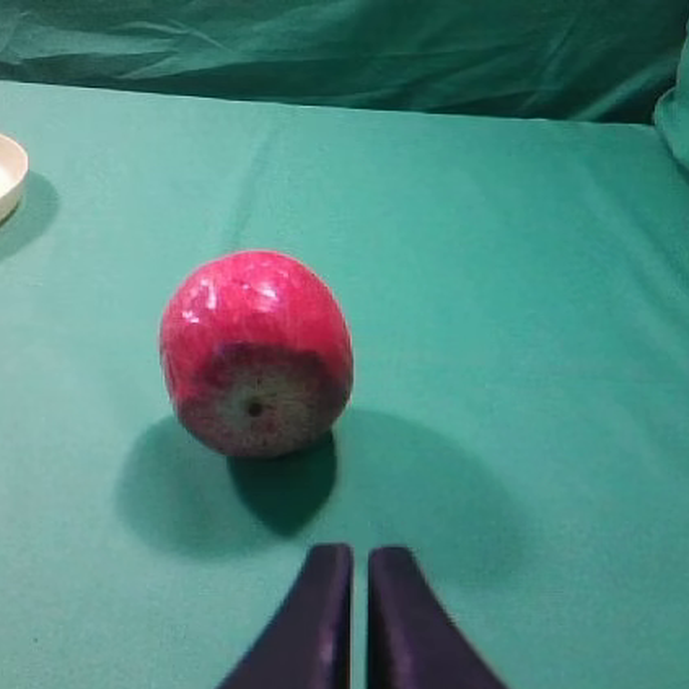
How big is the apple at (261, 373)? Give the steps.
Physical size ≈ 8.0 cm
Opposite edges: (226, 256), (286, 454)
Size in pixels = √((286 − 226)² + (454 − 256)²) = 207 px
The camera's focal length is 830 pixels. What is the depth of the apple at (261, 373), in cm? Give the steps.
Distance from the camera = focal length × physical size / size in pixels = 830 × 8.0 / 207 = 32.1 cm
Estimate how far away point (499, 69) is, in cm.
69.5
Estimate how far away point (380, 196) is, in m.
0.554
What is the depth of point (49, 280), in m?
0.452
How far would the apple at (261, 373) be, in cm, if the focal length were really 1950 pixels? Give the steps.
Distance from the camera = focal length × physical size / size in pixels = 1950 × 8.0 / 207 = 75.4 cm
